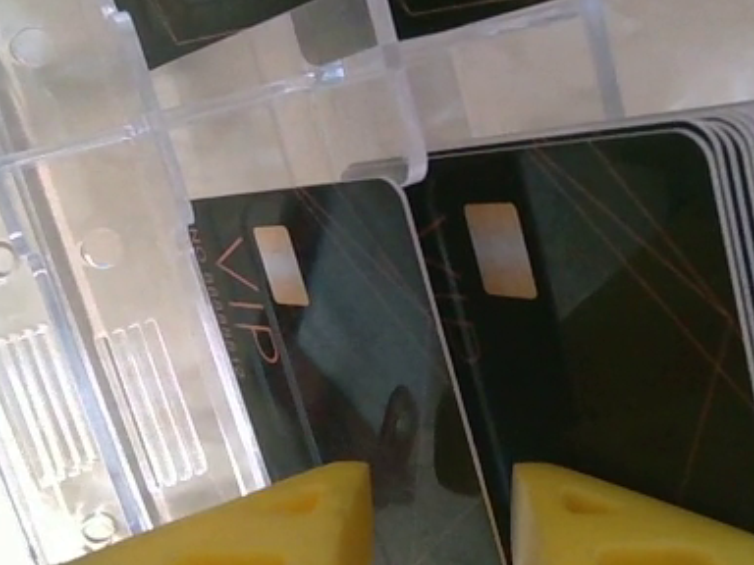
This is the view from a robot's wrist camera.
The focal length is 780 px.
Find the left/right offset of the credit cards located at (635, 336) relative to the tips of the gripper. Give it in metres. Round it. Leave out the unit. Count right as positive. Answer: +0.02
